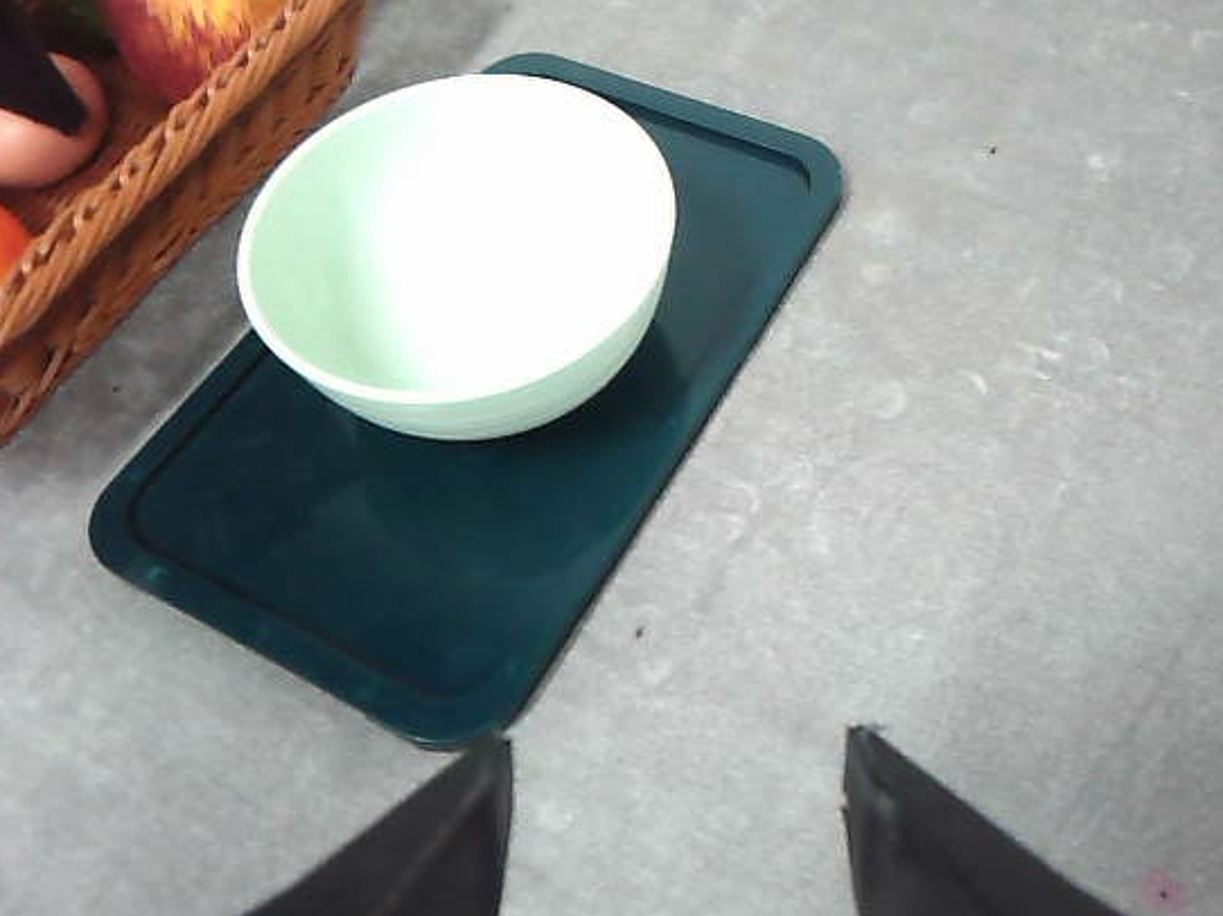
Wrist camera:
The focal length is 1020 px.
the pale green bowl at (456,238) depth from viewpoint: 36.4 cm.
wicker basket pixel: (147,183)
dark tray position in the image: (499,567)
